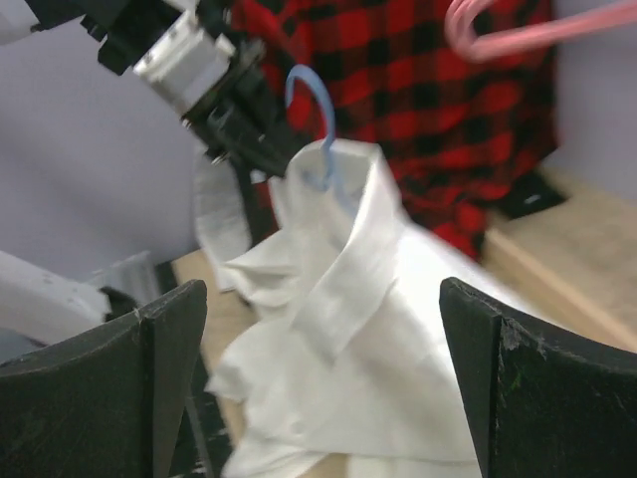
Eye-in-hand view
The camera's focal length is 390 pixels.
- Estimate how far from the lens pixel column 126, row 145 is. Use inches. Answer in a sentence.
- Its depth is about 24.3 in.
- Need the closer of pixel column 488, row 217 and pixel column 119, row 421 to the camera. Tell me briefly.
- Going with pixel column 119, row 421.
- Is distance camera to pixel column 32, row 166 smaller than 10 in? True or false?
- False
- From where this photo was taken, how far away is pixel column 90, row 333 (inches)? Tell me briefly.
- About 3.7 in from the camera.
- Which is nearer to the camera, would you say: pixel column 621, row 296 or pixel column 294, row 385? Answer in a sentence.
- It's pixel column 294, row 385.
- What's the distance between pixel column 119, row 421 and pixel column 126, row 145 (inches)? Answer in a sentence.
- They're about 24.7 in apart.
